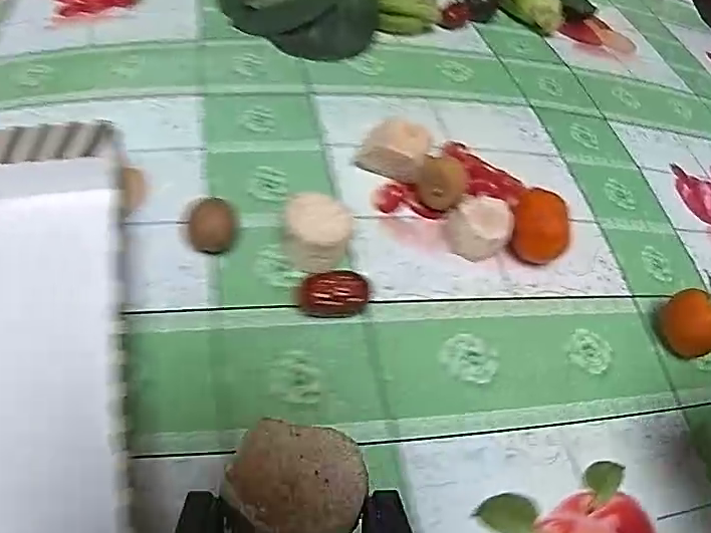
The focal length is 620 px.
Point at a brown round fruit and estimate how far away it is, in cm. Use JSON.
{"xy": [295, 499], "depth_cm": 11.1}
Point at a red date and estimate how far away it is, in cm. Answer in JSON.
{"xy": [334, 292], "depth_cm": 22.7}
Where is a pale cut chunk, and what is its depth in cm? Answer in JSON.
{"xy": [479, 226], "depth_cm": 25.0}
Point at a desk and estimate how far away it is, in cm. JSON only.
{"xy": [521, 383], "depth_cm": 23.0}
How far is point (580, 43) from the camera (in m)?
0.402
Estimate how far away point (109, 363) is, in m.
0.214
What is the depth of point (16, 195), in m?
0.251
